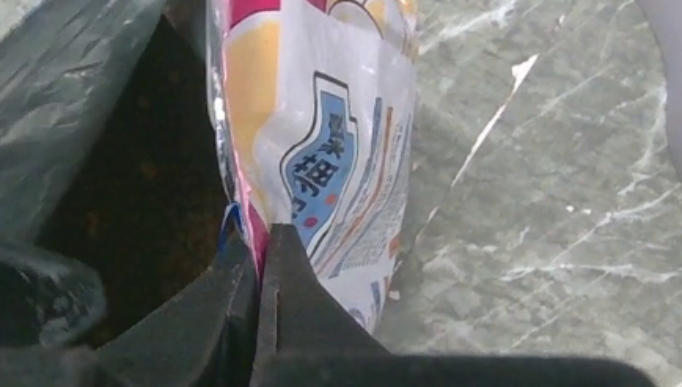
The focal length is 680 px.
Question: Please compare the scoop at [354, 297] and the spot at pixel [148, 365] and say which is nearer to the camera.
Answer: scoop not found

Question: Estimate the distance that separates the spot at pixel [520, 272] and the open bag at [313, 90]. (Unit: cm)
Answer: 32.6

